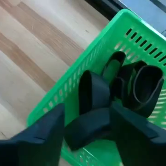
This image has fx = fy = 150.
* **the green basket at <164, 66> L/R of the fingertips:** Right
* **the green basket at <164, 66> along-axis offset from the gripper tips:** 7.5 centimetres
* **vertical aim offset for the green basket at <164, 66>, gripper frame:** Up 1.2 centimetres
